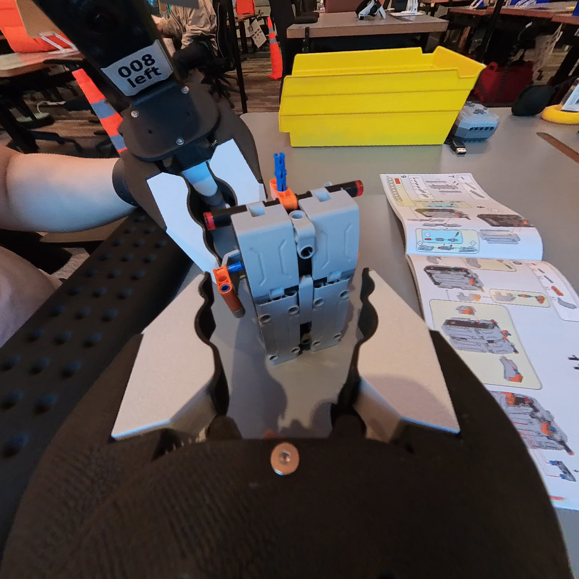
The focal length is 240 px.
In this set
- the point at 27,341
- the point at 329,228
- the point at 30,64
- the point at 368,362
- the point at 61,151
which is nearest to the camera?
the point at 368,362

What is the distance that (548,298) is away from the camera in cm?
19.8

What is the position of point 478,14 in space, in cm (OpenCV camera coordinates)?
(206.7, -300.9, 265.4)

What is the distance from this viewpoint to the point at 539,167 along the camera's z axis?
0.353 m

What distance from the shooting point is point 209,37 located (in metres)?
2.586

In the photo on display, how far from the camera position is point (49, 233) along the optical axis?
48.5 centimetres

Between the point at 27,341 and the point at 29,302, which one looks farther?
the point at 29,302

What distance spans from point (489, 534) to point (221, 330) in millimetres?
184

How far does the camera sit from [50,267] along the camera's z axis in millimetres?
526

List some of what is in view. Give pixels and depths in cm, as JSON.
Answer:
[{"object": "grey brick model", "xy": [298, 275], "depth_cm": 11.7}, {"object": "blue pin", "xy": [282, 187], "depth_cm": 11.9}, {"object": "yellow bin", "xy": [369, 103], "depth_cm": 37.7}, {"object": "grey hub", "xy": [476, 123], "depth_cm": 39.8}, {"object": "grey table", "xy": [391, 163], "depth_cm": 38.6}, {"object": "open instruction booklet", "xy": [476, 282], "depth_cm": 21.1}]

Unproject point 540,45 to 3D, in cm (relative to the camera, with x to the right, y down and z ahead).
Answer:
(265.4, -257.4, 256.8)

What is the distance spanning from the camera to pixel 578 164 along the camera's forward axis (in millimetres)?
355

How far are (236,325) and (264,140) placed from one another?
422 millimetres

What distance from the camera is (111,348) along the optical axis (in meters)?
0.172

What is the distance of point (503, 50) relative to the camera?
2.408 metres

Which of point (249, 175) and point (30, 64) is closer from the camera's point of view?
point (249, 175)

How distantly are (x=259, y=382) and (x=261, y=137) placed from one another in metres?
0.483

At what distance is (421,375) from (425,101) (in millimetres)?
461
